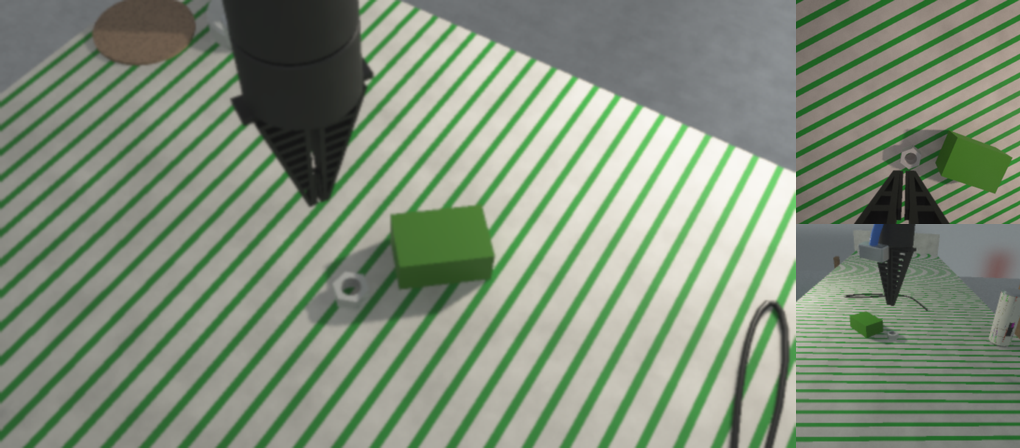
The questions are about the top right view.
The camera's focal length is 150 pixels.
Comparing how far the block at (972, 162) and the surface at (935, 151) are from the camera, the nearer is the block at (972, 162).
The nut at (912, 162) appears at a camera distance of 205 mm.
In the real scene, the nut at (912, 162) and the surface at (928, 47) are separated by 155 mm, point to point.
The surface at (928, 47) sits 191 mm from the camera.
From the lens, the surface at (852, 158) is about 209 mm away.
